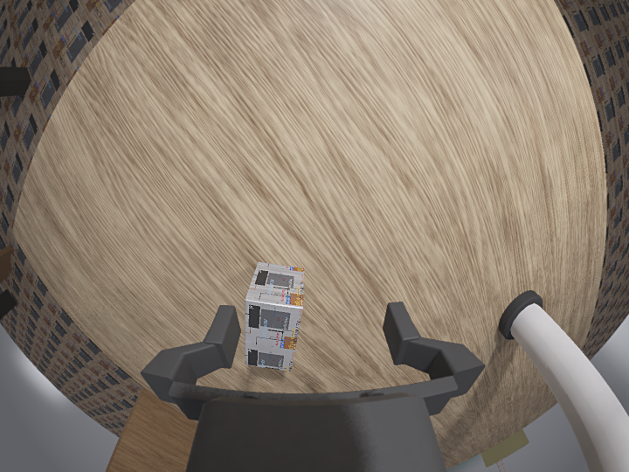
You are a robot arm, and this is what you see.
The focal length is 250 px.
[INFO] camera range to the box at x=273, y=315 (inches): 8.1
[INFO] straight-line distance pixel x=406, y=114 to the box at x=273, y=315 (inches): 8.5
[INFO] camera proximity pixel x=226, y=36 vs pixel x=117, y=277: pixel x=226, y=36
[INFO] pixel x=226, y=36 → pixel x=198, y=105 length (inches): 2.8
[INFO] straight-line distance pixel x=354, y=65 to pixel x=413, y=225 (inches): 6.6
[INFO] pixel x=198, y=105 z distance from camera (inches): 7.8
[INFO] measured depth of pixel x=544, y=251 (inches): 10.6
